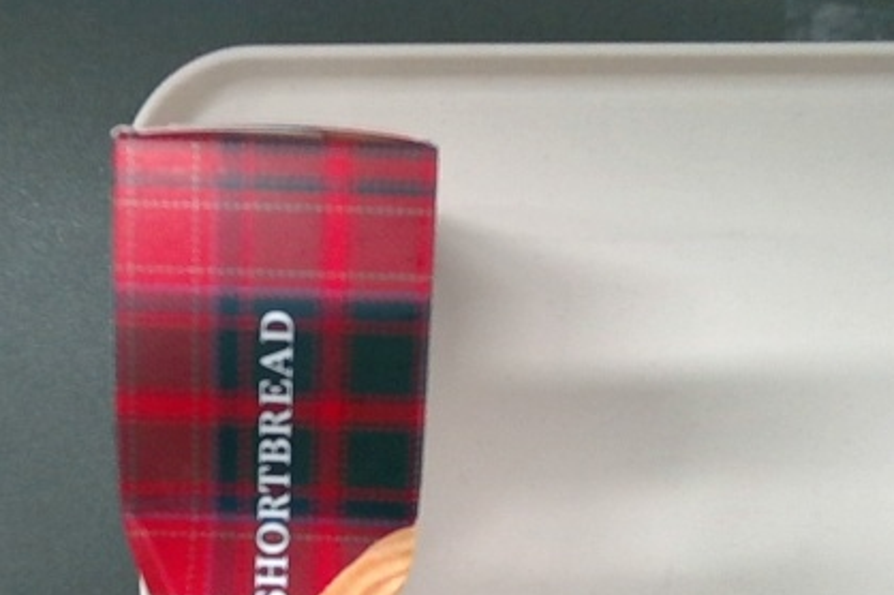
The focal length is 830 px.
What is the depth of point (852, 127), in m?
0.226
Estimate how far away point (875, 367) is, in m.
0.233
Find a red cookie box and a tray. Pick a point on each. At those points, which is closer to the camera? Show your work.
Red cookie box: at (279, 405), depth: about 9.6 cm
Tray: at (683, 405), depth: about 23.1 cm
Depths: 9.6 < 23.1
Answer: red cookie box
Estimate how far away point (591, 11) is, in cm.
22.1
